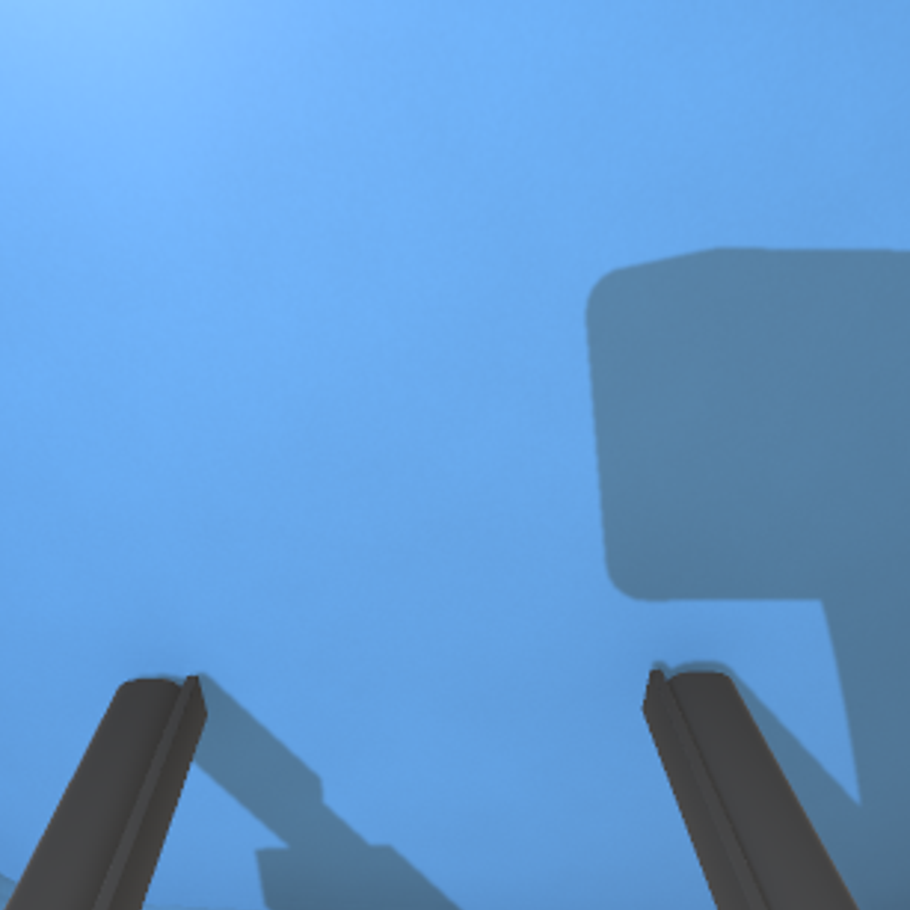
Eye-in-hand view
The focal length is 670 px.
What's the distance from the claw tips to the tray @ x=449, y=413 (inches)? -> The tray @ x=449, y=413 is 1.8 inches away.
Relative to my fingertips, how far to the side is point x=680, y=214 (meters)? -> Close to 0.029 meters right.
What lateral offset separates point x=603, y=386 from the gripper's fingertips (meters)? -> For point x=603, y=386: 0.023 meters right.
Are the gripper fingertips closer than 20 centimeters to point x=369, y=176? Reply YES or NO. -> YES
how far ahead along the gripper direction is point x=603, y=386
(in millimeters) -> It's 5 millimeters.
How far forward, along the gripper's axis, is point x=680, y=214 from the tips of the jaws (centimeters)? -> Approximately 0.6 centimeters.
